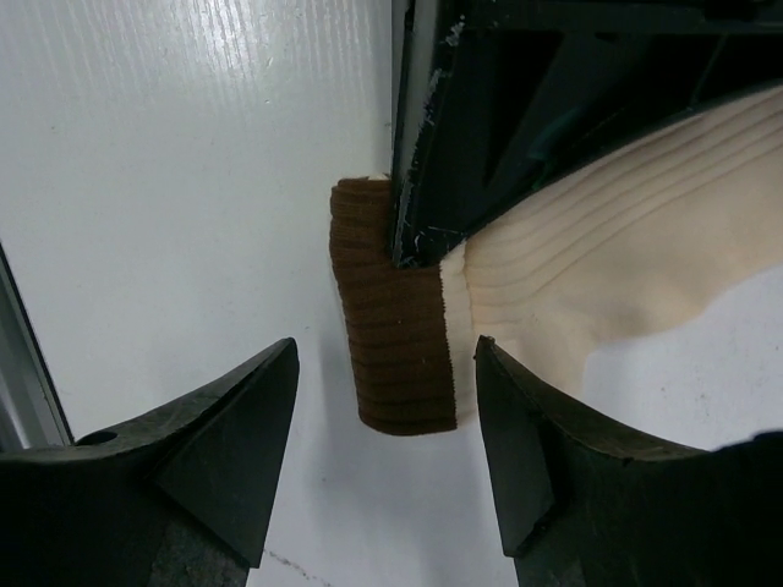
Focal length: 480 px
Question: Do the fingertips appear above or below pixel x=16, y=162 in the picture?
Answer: below

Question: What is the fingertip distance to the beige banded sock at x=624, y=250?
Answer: roughly 9.5 cm

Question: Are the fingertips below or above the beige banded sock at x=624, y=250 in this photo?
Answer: below

